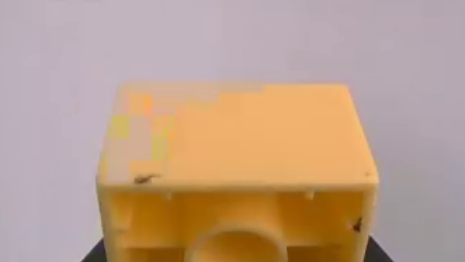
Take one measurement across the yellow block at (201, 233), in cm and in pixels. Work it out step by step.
Physical span ≈ 3.3 cm
Edge pixels: (103, 233), (368, 233)
Apparent span = 368 − 103 = 265 px
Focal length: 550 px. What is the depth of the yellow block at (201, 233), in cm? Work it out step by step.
Depth = focal length × physical span ÷ apparent span = 550 × 3.3 ÷ 265 = 6.8 cm
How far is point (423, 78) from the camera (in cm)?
51.4
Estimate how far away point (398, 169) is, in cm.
44.0
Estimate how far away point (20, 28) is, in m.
0.36
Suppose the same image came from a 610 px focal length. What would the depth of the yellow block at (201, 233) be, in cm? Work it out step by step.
Depth = focal length × physical span ÷ apparent span = 610 × 3.3 ÷ 265 = 7.6 cm
